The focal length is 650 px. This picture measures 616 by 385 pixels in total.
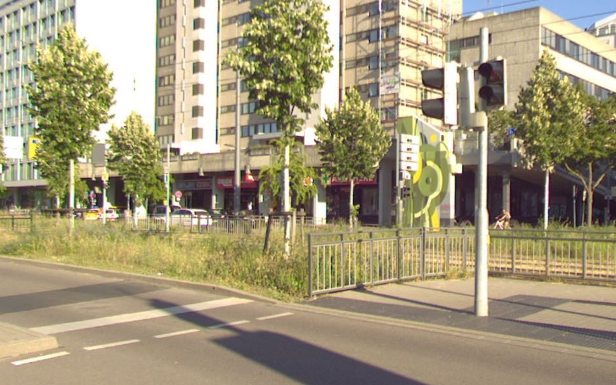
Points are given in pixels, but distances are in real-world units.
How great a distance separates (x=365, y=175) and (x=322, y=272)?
18.3 meters

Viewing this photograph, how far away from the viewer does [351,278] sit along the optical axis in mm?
10513

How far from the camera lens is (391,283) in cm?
1064

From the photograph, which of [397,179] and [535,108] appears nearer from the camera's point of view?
[397,179]

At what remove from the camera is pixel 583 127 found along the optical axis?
70.1 ft

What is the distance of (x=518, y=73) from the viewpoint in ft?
207

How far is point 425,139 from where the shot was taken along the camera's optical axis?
4663cm

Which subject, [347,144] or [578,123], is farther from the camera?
[347,144]

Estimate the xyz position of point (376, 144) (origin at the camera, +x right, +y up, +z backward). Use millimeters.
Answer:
(3008, 2022, -27645)

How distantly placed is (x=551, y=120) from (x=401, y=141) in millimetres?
19842

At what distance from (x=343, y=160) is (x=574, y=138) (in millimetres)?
9789

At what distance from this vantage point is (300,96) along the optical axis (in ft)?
42.2

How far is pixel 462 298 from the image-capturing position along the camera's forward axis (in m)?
9.28

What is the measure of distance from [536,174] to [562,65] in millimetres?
22891

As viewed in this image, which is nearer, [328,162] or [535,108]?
[328,162]

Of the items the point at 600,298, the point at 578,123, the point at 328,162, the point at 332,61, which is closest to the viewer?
the point at 600,298

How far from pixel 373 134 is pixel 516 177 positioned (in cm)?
2638

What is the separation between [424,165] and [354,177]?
787 inches

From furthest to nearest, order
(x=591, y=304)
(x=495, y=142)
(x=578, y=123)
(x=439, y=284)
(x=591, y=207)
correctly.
(x=495, y=142) > (x=591, y=207) > (x=578, y=123) > (x=439, y=284) > (x=591, y=304)

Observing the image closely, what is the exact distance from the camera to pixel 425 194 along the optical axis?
46463 millimetres

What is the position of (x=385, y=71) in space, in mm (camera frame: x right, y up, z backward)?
(7967, 11863, -65305)

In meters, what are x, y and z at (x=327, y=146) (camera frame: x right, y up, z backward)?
(0.88, 1.87, -27.13)

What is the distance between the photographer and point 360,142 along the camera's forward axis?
26821 mm
